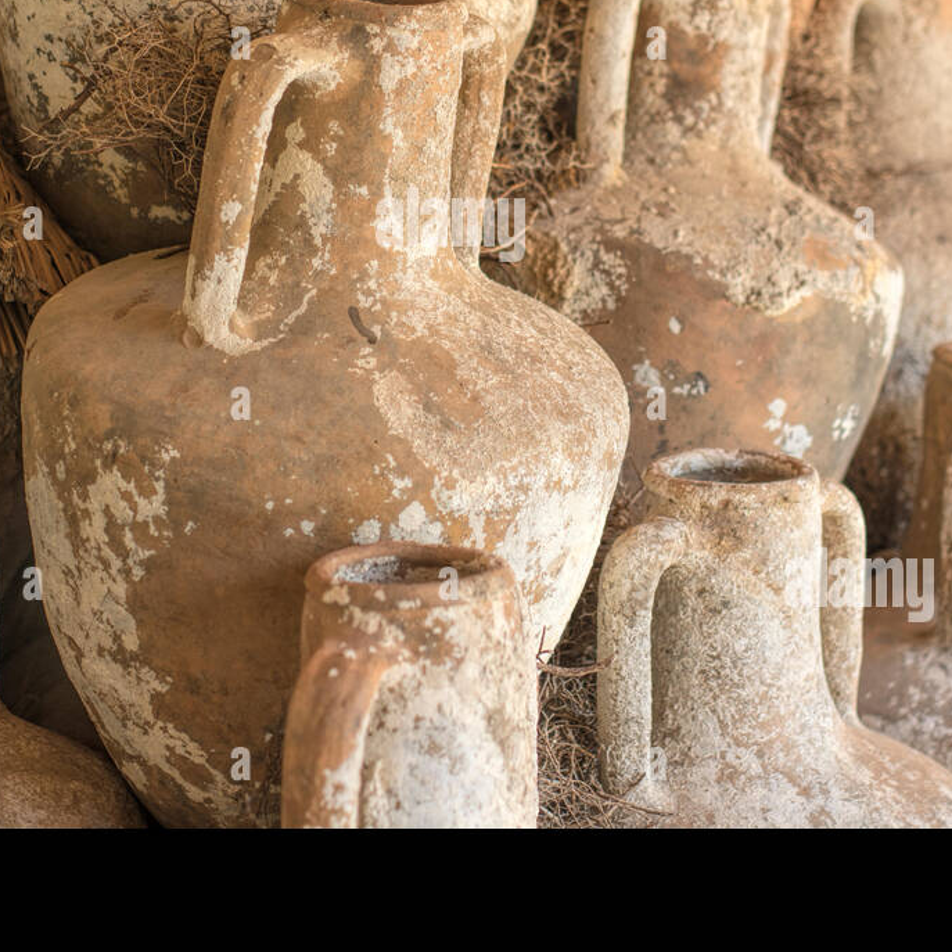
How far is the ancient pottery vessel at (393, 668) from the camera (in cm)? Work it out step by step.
Edge pixels: (407, 542), (407, 828)
Real size: about 17.6 cm
Size in pixels = 828 - 542 = 286 px
Focal length: about 1810 px
Distance = focal length * real size / size in pixels = 1810 * 17.6 / 286 = 111.4 cm
